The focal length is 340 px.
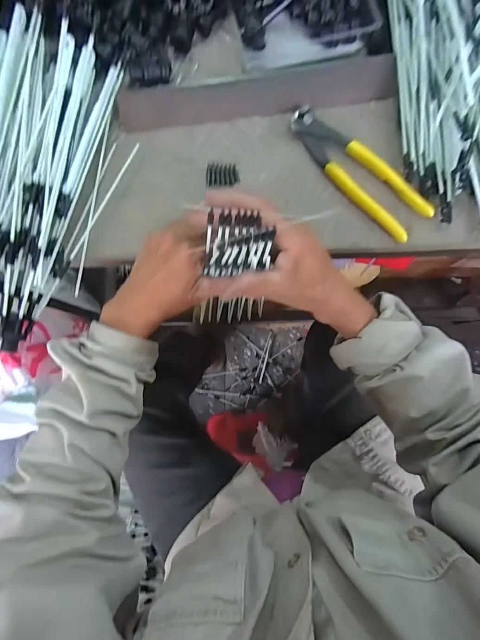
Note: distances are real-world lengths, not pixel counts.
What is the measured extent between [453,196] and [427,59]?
0.437 ft

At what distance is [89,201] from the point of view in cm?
33.9

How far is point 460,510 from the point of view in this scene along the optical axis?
0.250m

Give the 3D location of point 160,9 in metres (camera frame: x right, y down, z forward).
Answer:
(-0.085, -0.332, 0.357)

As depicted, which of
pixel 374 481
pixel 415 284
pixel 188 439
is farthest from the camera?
pixel 415 284

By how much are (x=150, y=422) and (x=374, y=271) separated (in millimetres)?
858

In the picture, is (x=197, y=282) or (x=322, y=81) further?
(x=322, y=81)

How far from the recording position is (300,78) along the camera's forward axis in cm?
35.4

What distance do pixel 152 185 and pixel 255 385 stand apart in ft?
2.782

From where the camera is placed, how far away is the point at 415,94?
12.85 inches

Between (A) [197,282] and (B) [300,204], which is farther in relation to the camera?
(B) [300,204]

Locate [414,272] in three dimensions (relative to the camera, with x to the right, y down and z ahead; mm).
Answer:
(546, -149, 1049)

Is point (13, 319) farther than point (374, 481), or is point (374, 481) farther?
point (374, 481)

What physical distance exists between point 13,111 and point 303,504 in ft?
1.428

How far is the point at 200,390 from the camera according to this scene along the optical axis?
110.3 centimetres

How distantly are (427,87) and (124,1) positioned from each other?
316mm

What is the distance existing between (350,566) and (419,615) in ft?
0.133

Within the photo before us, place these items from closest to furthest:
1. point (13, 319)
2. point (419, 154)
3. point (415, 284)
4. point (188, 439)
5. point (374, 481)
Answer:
point (13, 319)
point (419, 154)
point (374, 481)
point (188, 439)
point (415, 284)

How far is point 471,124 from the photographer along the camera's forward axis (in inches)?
11.89

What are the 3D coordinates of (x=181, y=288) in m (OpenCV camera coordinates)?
(-0.051, -0.027, 0.292)

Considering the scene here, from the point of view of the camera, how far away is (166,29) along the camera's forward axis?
14.28 inches

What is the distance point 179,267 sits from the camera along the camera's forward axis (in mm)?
289

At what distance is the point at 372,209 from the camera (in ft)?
1.064
